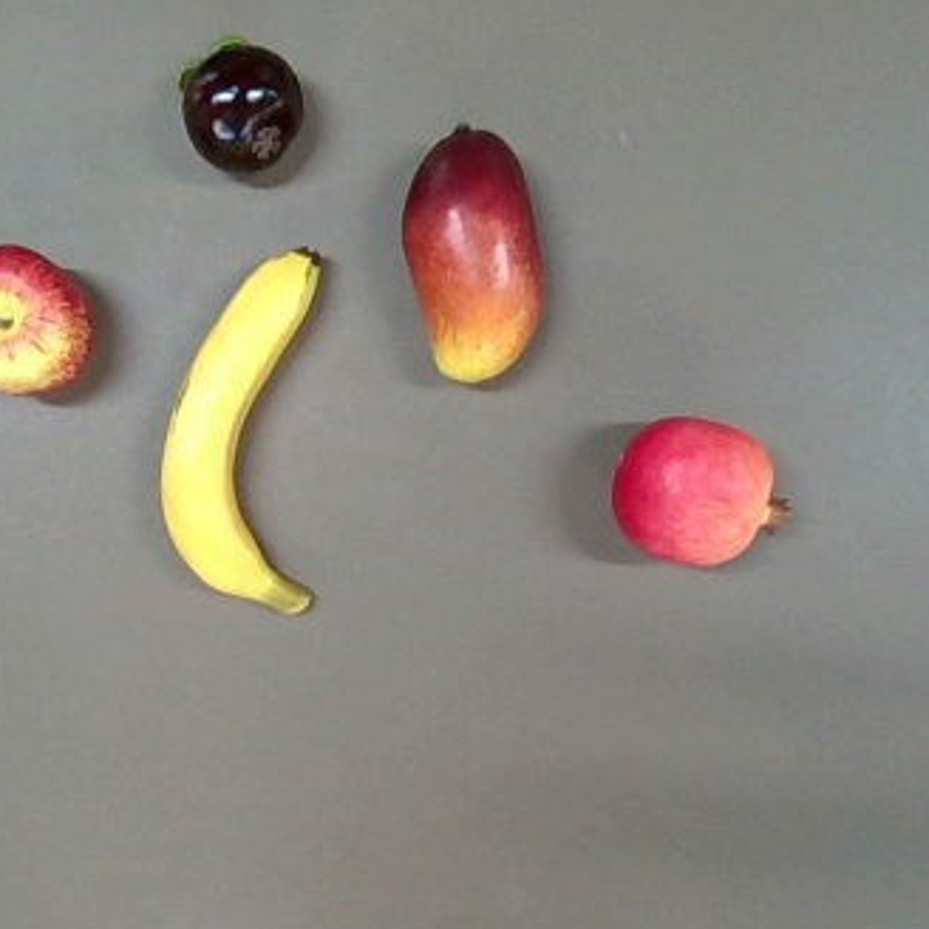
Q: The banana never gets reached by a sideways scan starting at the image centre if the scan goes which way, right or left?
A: right
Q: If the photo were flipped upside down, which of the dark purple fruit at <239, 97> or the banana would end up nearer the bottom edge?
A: the dark purple fruit
